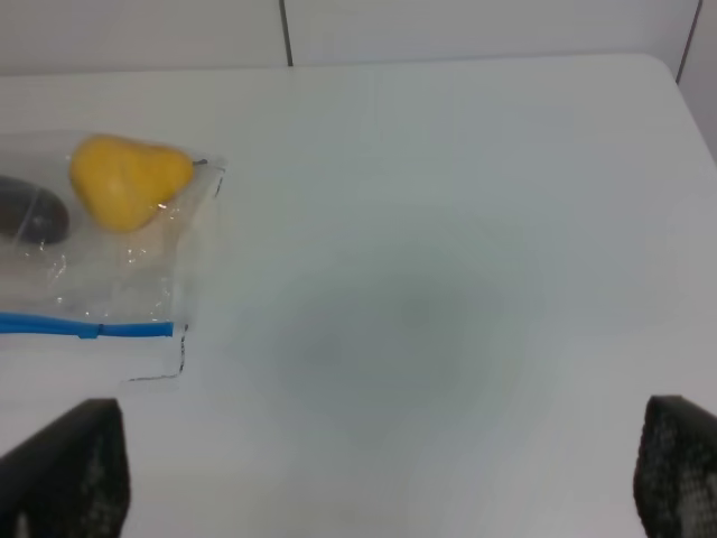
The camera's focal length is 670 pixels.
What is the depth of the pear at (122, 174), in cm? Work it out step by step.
True span ≈ 6.9 cm
Edges: (87, 209), (153, 144)
Span in the image = √((153 - 87)² + (209 - 144)²) = 93 px
Depth = focal length · true span / span in the image = 670 · 6.9 / 93 = 49.7 cm
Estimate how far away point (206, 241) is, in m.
0.530
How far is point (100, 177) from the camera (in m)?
0.483
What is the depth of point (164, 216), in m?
0.538
